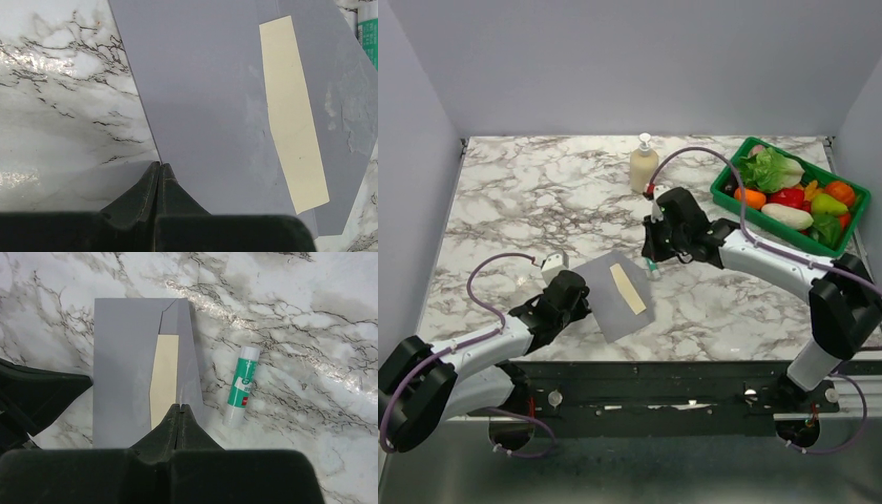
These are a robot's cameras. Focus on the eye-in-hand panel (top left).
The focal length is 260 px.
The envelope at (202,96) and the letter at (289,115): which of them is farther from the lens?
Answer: The letter
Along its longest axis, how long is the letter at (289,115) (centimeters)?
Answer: Approx. 14.9 centimeters
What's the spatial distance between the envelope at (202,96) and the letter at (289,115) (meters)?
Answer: Approx. 0.074 meters
